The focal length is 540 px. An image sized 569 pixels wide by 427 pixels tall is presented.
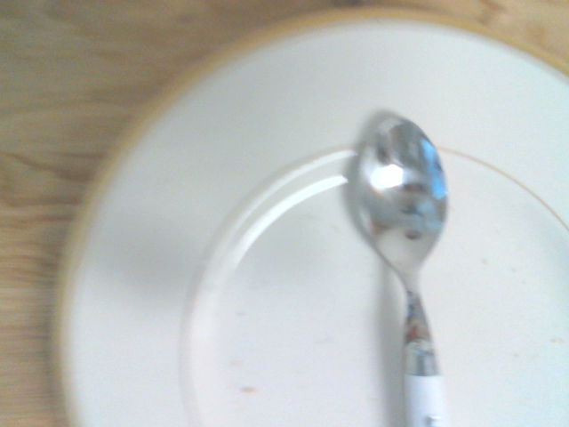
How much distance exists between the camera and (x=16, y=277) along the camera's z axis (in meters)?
0.230

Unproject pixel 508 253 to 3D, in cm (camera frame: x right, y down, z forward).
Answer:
(10.0, 2.0, 24.3)

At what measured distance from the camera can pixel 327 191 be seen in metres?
0.241

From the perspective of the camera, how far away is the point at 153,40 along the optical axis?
0.233 m

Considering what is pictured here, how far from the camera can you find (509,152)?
245 millimetres

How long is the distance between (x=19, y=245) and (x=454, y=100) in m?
0.200

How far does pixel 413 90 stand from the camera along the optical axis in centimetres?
24.4

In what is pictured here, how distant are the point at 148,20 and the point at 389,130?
11.4 cm

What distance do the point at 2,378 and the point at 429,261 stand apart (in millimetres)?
191

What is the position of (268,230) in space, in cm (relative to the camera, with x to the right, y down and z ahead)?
(-0.7, 1.0, 23.7)

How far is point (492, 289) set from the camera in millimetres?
241

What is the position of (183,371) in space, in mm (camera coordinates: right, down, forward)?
(-42, 68, 225)

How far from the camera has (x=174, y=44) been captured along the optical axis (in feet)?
0.766

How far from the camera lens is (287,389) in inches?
9.11

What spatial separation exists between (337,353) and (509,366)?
76 millimetres

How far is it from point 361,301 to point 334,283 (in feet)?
0.046

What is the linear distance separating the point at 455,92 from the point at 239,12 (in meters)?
0.103

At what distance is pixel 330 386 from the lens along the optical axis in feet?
0.762
